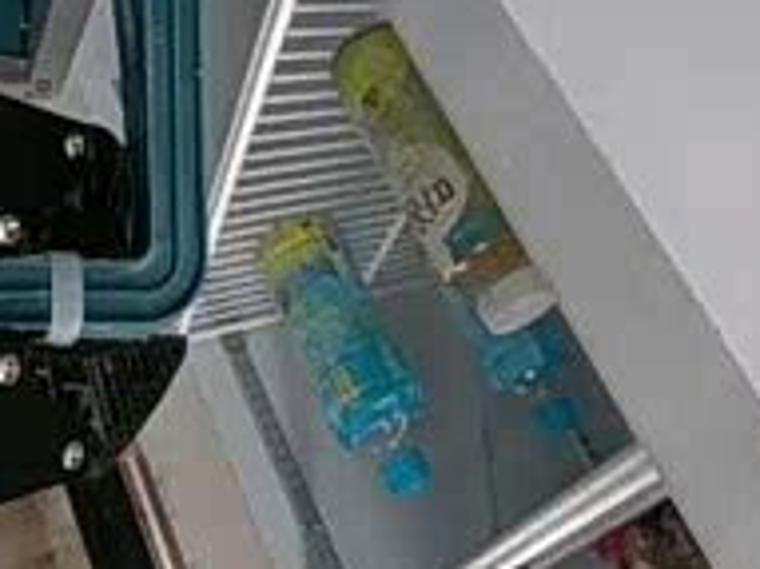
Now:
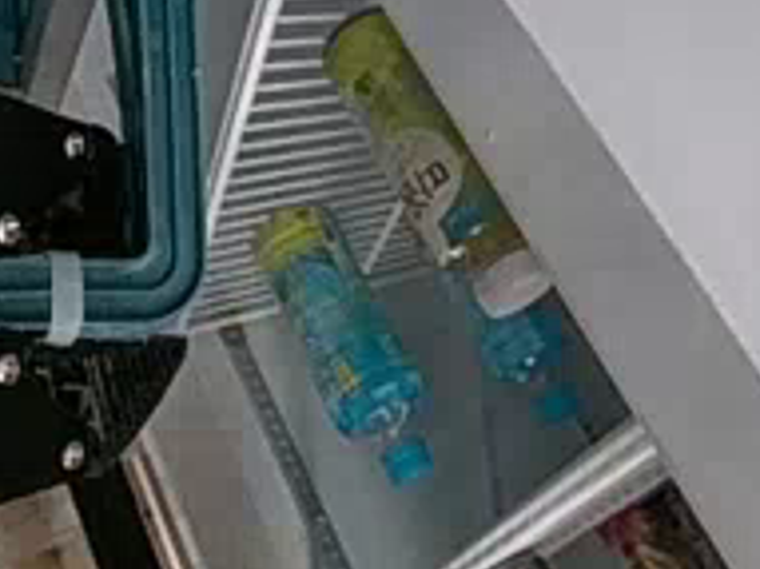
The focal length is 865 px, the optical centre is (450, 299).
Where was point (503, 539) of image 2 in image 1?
[502, 555]
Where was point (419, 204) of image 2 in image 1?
[425, 220]
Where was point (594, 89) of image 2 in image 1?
[597, 108]
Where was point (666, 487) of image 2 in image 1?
[663, 503]
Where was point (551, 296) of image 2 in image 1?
[553, 313]
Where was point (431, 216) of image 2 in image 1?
[436, 232]
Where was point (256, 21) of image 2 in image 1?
[266, 32]
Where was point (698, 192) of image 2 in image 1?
[697, 211]
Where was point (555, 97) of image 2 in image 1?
[558, 115]
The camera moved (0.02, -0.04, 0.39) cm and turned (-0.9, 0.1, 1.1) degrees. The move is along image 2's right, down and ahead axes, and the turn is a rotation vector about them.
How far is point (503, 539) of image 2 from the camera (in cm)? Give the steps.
In image 1: (502, 555)
Lens distortion: small
Without the rotation = (502, 555) rotated by (0.9, -0.1, -1.1) degrees = (505, 539)
Disparity in x = 505 - 503 = 2 px, too small to triangulate
Estimated depth ~ 39.4 cm
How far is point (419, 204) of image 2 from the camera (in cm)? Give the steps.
In image 1: (425, 220)
Lens distortion: small
Without the rotation = (425, 220) rotated by (0.9, -0.1, -1.1) degrees = (422, 207)
Disparity in x = 422 - 419 = 3 px, too small to triangulate
Estimated depth ~ 45.4 cm
